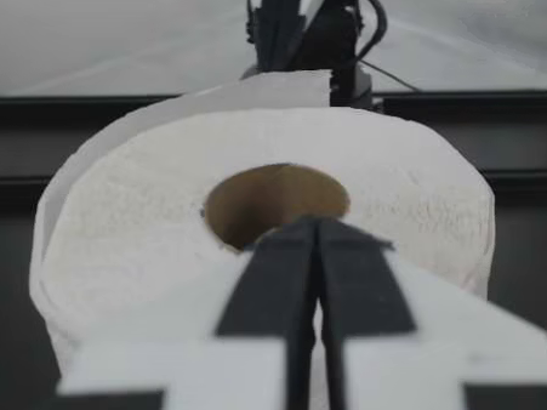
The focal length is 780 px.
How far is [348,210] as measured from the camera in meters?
0.238

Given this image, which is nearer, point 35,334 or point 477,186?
point 477,186

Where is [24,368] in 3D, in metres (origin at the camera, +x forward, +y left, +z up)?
(0.526, 0.164, -0.108)

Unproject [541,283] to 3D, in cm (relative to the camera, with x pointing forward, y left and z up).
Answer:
(56.4, -19.9, -5.8)

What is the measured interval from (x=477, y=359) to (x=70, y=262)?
0.554 feet

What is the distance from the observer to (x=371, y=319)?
0.075 m

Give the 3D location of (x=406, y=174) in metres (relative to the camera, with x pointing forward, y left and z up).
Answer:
(0.252, -0.044, 0.010)

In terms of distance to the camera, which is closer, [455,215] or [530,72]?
[455,215]

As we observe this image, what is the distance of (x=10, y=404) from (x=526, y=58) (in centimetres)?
61.3

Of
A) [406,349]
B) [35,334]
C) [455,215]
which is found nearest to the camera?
[406,349]

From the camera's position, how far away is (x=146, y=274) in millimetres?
215

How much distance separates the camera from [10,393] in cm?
50.9

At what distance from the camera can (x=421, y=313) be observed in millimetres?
76

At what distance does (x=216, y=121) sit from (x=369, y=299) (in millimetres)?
216

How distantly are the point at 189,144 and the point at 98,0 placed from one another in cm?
60.0

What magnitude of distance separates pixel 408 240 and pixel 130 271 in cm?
7.8

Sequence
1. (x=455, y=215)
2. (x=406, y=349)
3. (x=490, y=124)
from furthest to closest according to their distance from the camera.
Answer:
(x=490, y=124) > (x=455, y=215) > (x=406, y=349)

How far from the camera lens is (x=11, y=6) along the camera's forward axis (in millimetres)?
819

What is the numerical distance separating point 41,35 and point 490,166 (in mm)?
487

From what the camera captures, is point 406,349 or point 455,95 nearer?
point 406,349

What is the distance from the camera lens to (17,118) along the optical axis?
81.1 cm

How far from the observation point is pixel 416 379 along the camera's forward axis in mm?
64

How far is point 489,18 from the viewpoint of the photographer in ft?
2.643
